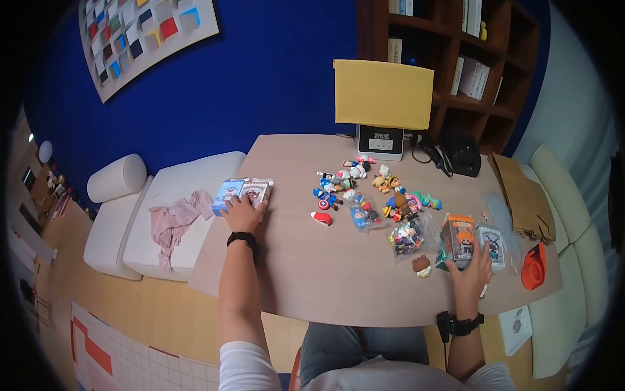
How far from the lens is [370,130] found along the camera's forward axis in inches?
24.23

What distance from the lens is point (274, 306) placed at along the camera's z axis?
0.40 meters

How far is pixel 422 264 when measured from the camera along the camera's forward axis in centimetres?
39.7

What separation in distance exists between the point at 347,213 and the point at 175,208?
3.600 ft

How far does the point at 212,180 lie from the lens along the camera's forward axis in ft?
4.07

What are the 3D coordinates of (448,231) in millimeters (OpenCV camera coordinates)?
(320, 82, 393)

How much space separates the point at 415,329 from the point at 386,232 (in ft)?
1.22

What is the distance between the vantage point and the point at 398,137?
1.991 ft

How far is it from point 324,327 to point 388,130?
2.150 ft

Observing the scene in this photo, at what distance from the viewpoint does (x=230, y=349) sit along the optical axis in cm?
20.7

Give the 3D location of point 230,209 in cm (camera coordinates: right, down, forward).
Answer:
(-21.5, 3.5, 50.2)

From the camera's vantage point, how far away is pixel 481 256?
288 millimetres

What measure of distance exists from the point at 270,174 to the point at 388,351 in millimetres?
689

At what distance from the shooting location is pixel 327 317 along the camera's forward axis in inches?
15.42

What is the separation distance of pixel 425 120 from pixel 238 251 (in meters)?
0.63

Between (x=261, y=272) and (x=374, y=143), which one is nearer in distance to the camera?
(x=261, y=272)

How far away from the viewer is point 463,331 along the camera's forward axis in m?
0.24

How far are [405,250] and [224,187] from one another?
54.7cm

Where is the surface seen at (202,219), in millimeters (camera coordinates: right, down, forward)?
(-627, 134, 1030)
